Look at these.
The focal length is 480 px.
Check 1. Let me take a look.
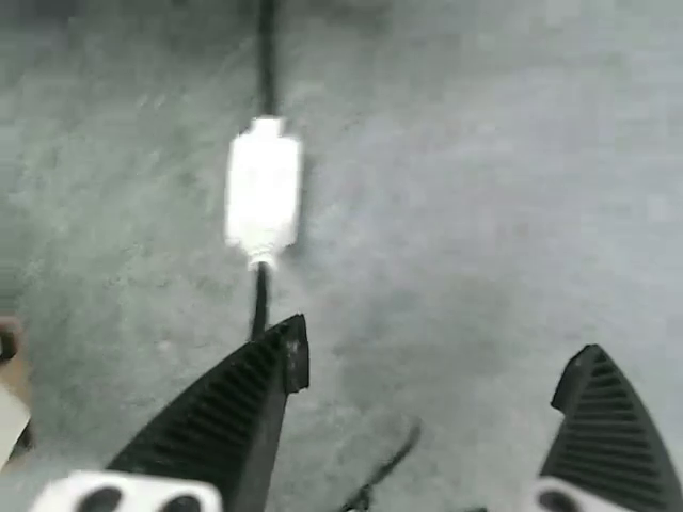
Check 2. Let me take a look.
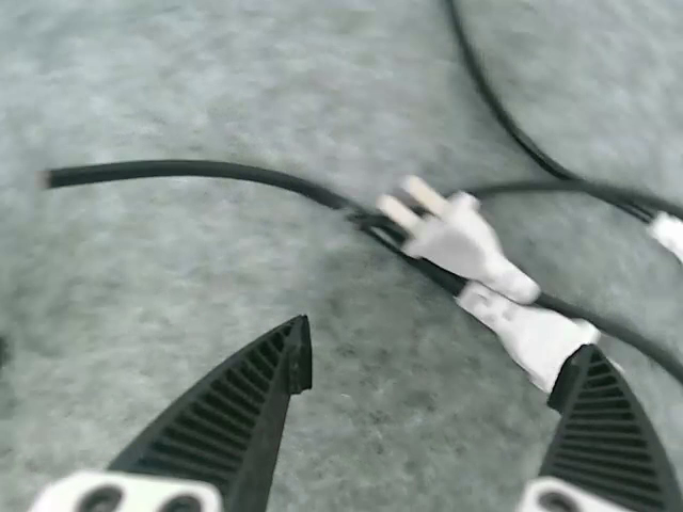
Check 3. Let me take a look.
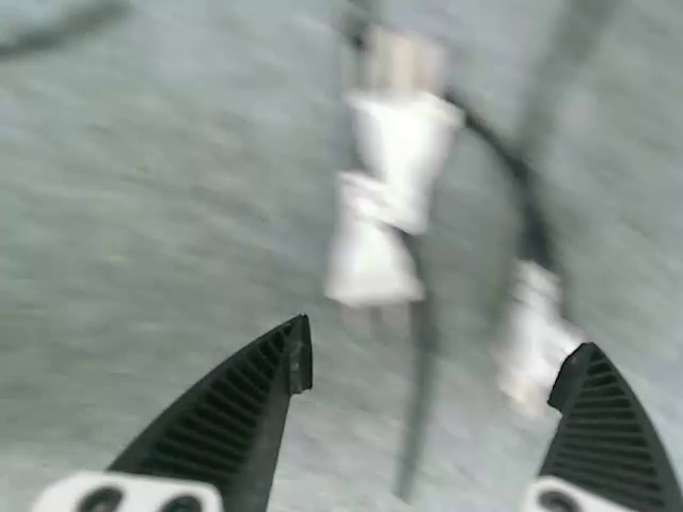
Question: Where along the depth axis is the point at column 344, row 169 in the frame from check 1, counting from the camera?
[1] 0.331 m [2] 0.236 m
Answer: 2

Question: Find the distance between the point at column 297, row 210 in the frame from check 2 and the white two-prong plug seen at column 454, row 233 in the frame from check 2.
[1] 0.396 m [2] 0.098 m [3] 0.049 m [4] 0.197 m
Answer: 3

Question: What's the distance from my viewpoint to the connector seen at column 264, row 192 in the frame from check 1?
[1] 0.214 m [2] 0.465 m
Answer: 1

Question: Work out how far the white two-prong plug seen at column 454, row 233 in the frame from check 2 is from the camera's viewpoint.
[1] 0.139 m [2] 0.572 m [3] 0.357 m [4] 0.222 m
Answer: 1

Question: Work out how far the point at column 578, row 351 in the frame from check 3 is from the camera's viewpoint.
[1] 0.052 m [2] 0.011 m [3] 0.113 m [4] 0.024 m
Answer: 3

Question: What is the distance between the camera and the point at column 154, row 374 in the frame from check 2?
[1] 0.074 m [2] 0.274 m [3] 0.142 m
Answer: 3

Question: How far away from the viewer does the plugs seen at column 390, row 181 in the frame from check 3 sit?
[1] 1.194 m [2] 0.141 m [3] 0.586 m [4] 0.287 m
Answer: 2

